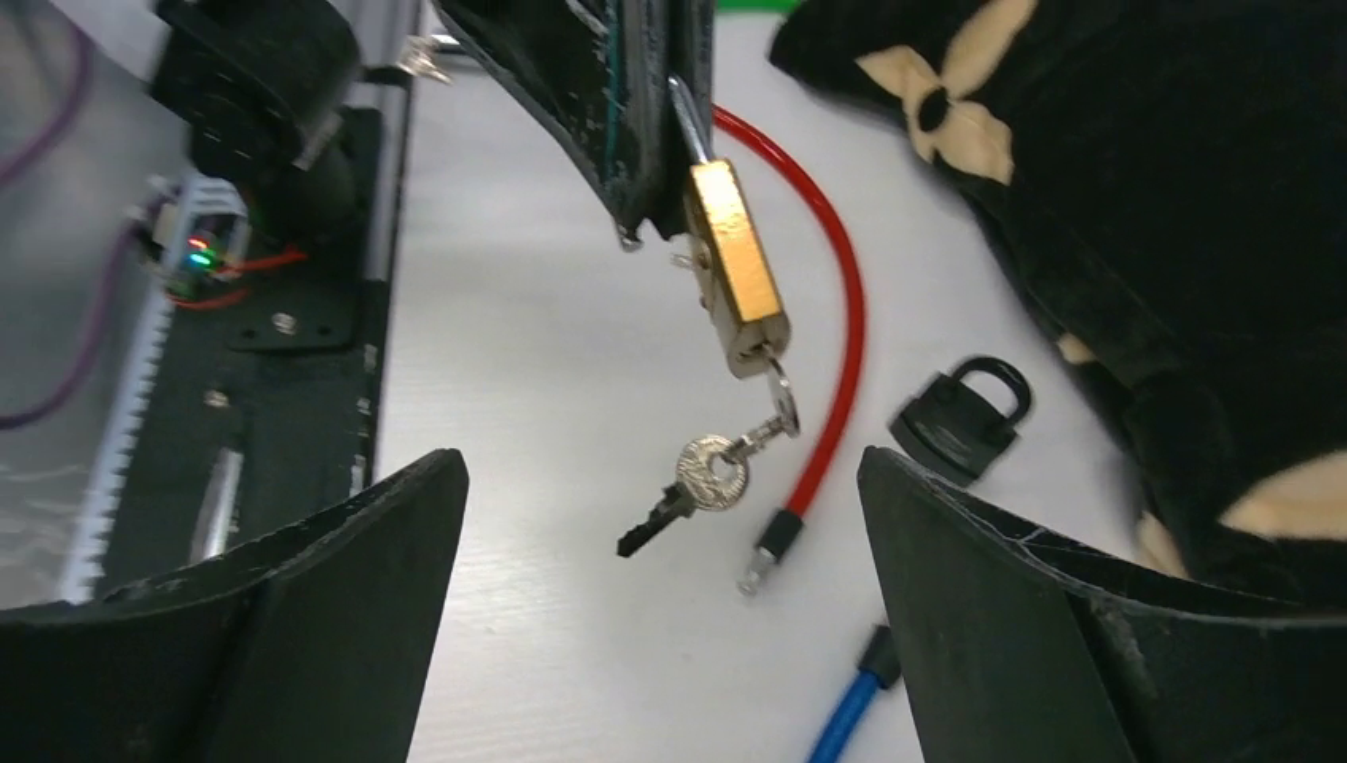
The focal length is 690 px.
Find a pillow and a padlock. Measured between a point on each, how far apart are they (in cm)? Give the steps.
Pillow: at (1130, 123), depth ≈ 36.8 cm
Padlock: at (952, 429), depth ≈ 35.7 cm
Difference across the image ≈ 19.4 cm
Depth difference = 36.8 - 35.7 = 1.1 cm
Straight-line distance = sqrt(difference across the image^2 + depth difference^2) = sqrt(19.4^2 + 1.1^2) = 19.4 cm
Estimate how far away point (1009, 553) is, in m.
0.09
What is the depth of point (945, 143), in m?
0.47
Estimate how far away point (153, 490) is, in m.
0.34
